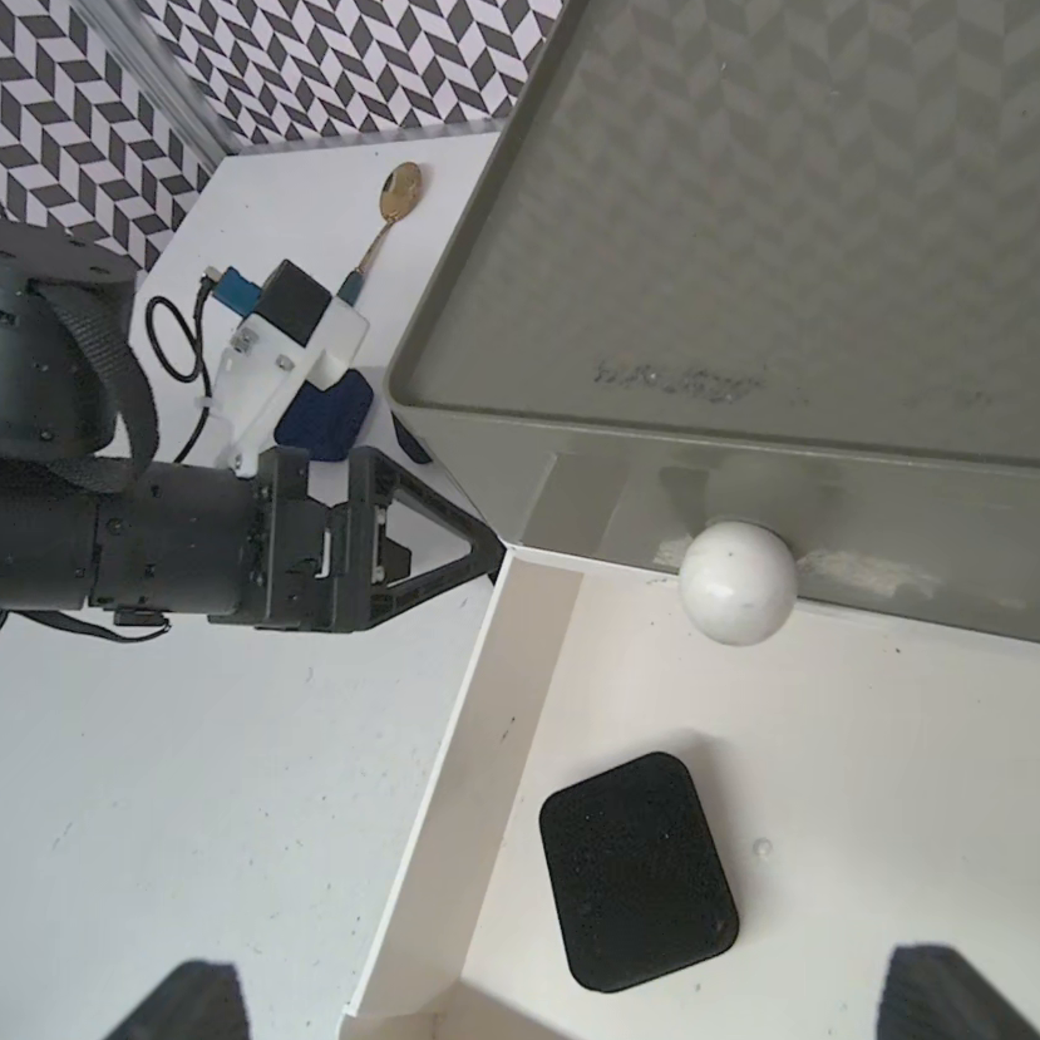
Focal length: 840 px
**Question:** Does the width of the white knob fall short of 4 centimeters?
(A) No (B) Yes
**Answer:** B

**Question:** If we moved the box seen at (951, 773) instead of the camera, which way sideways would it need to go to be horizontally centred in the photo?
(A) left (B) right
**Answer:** A

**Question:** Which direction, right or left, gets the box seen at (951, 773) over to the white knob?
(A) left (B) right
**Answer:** A

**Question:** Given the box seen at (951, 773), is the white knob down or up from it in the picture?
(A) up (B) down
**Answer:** A

